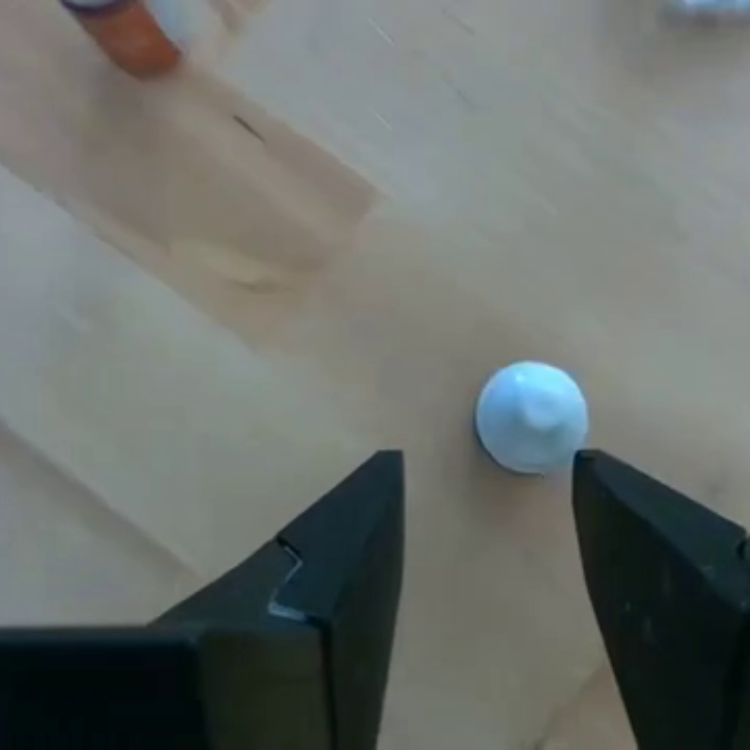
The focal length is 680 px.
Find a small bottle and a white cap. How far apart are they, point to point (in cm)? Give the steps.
Small bottle: at (153, 44), depth ~ 14.3 cm
White cap: at (532, 413), depth ~ 12.7 cm
Gap across the image ~ 11.0 cm
Depth gap = 14.3 - 12.7 = 1.6 cm
Distance = sqrt(gap across the image**2 + depth gap**2) = sqrt(11.0**2 + 1.6**2) = 11.1 cm
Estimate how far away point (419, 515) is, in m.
0.140
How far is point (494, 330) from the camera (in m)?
0.143
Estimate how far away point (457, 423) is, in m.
0.142
